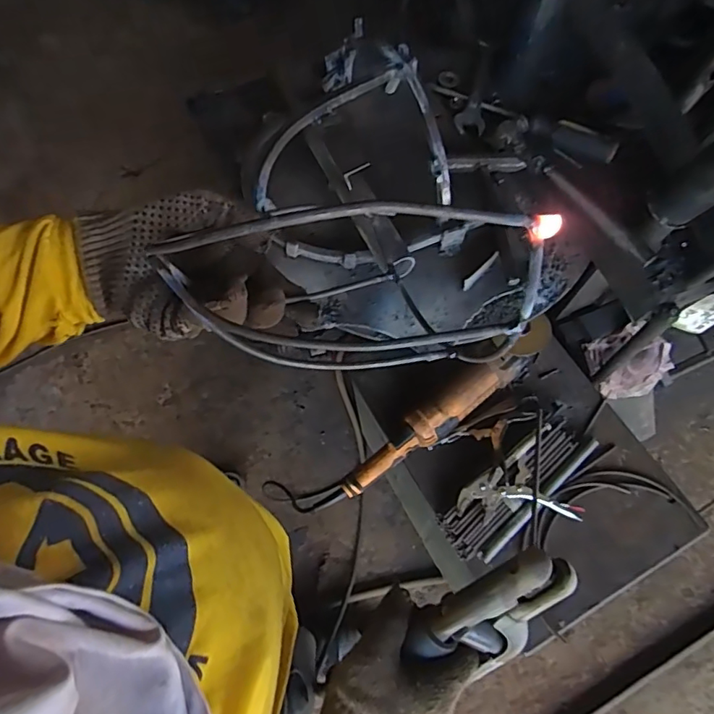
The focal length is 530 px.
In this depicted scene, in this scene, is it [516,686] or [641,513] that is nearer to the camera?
[641,513]

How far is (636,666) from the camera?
1.10 m

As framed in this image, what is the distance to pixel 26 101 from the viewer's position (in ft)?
6.84

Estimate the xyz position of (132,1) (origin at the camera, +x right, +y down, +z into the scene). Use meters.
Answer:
(-0.868, -1.378, 2.047)

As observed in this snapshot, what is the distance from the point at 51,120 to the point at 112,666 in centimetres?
244.5

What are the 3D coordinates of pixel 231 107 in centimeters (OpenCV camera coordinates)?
(-14.5, -28.8, 61.1)

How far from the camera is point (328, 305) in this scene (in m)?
0.53

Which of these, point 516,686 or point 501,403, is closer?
point 501,403

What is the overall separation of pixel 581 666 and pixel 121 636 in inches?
47.89

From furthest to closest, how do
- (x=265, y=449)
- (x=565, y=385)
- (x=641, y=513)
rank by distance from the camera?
(x=265, y=449), (x=565, y=385), (x=641, y=513)

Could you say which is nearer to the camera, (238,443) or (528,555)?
(528,555)

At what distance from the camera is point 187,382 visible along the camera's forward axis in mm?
1402

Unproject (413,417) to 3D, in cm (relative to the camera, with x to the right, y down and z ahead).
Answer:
(8.2, 8.8, 76.4)

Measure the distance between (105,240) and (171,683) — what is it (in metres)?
0.27

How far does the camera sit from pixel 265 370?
1.40 metres

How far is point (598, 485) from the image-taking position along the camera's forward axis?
0.77 meters

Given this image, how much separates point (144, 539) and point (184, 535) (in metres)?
0.03

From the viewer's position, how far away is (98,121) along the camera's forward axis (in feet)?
7.04

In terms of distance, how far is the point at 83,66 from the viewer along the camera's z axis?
6.934 ft

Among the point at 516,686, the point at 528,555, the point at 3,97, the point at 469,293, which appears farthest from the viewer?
the point at 3,97

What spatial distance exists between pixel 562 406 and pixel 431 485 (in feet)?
0.78

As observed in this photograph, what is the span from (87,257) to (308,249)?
0.24 metres

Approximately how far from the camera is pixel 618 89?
0.62m
